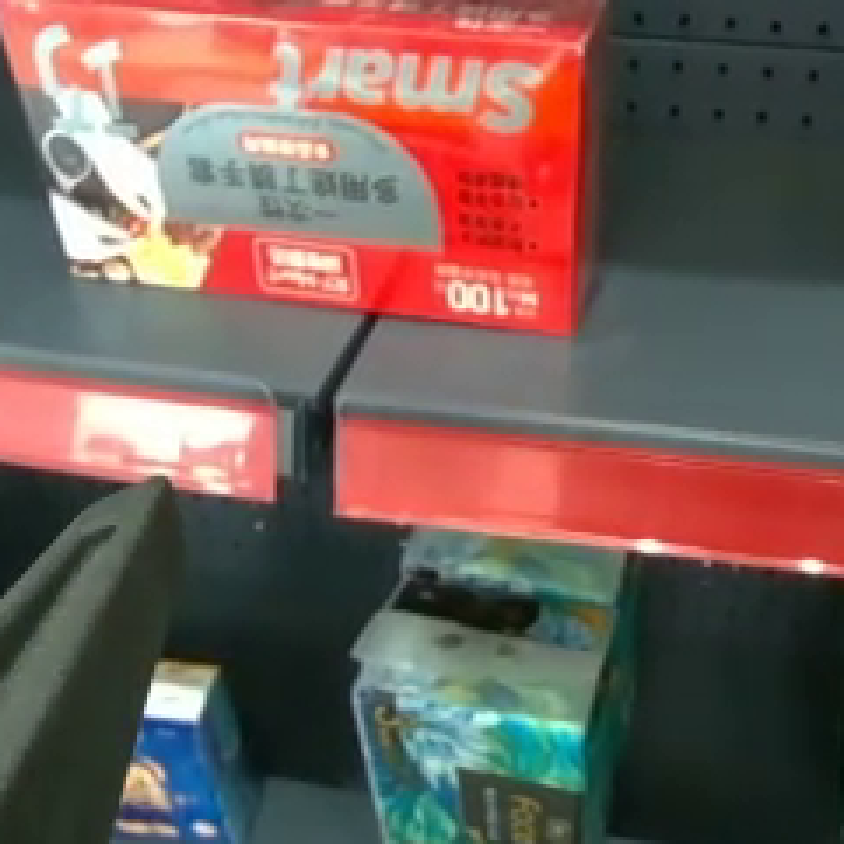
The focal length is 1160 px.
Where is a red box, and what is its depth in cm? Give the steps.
Pixel: (313, 127)
Opposite edges: (31, 118), (593, 162)
Size in pixels = √((593 − 31)² + (162 − 118)²) = 564 px
Physical size ≈ 22.9 cm
Distance from the camera = focal length × physical size ÷ size in pixels = 1160 × 22.9 ÷ 564 = 47.1 cm
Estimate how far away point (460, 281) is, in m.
0.480
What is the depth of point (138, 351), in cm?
46.5
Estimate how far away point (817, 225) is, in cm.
56.3
